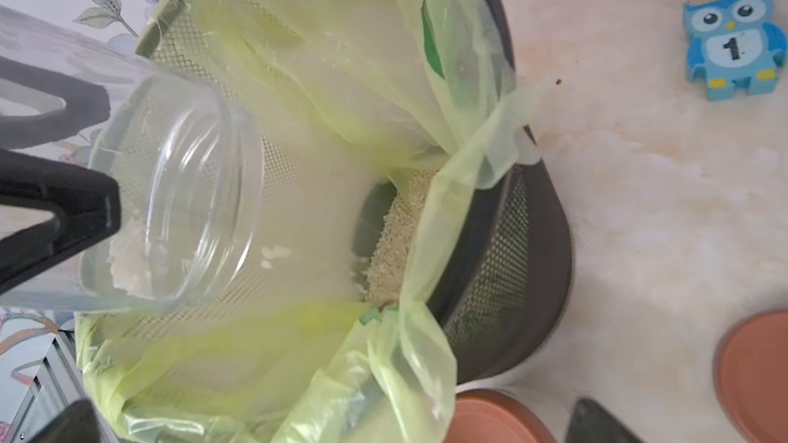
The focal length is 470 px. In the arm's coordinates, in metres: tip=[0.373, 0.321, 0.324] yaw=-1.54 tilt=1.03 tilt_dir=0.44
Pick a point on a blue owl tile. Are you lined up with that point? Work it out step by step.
Blue owl tile: at (739, 46)
Where the gripper would land if it went straight down: (407, 430)
Error right in the picture ≈ 0.148 m
Error up in the picture ≈ 0.213 m
Picture right, in the arm's axes = (cos(yaw), sin(yaw)) = (cos(-1.54), sin(-1.54)) = (0.031, -1.000)
Picture up, in the arm's axes = (-sin(yaw), cos(yaw)) = (1.000, 0.031)
Move = error right * picture right + error up * picture up = 0.148 * (0.031, -1.000) + 0.213 * (1.000, 0.031) = (0.218, -0.141) m
Target = tip + move = (0.373, 0.321) + (0.218, -0.141) = (0.591, 0.180) m
Length of the move = sqrt(0.218^2 + (-0.141)^2) = 0.260 m
Lined up (within 0.02 m)? 0.260 >= 0.02, so no
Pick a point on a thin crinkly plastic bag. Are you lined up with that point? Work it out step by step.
Thin crinkly plastic bag: at (339, 25)
Where the gripper would land if it went straight down: (407, 430)
Error right in the picture ≈ -0.055 m
Error up in the picture ≈ 0.189 m
Picture right, in the arm's axes = (cos(yaw), sin(yaw)) = (cos(-1.54), sin(-1.54)) = (0.031, -1.000)
Picture up, in the arm's axes = (-sin(yaw), cos(yaw)) = (1.000, 0.031)
Move = error right * picture right + error up * picture up = -0.055 * (0.031, -1.000) + 0.189 * (1.000, 0.031) = (0.187, 0.061) m
Target = tip + move = (0.373, 0.321) + (0.187, 0.061) = (0.560, 0.382) m
Length of the move = sqrt(0.187^2 + 0.061^2) = 0.197 m
Lined up (within 0.02 m)? 0.197 >= 0.02, so no
